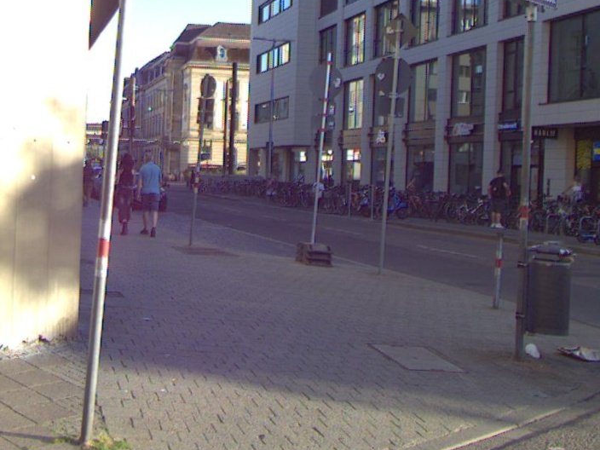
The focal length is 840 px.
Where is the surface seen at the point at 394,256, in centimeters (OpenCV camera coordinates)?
(174, 59, 1740)

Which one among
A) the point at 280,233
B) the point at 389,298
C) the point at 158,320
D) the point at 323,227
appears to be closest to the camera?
the point at 158,320

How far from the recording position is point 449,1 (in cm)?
4837

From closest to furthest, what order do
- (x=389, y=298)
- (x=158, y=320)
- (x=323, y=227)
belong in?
(x=158, y=320), (x=389, y=298), (x=323, y=227)

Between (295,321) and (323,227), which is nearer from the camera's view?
(295,321)

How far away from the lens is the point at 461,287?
13.3m

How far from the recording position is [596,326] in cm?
1037

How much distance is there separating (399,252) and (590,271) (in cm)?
361

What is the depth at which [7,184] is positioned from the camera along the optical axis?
19.3ft

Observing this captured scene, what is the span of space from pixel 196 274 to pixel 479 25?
36807 mm

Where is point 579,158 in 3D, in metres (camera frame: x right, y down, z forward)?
(11.30, -2.76, 38.71)

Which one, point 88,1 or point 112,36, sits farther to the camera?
point 88,1

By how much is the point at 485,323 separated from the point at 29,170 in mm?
5692

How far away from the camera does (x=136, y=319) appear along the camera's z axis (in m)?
7.60

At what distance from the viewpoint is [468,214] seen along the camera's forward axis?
28.8 meters

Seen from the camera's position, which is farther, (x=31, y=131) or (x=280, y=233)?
(x=280, y=233)

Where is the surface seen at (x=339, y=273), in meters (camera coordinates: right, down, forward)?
(0.55, 0.69, 13.40)

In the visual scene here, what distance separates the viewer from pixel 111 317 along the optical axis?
24.3ft

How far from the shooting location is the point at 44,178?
6159 mm

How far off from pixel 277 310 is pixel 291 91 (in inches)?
2342

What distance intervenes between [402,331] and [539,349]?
118 centimetres

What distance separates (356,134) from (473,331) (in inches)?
1972

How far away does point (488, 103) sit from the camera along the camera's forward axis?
44090mm
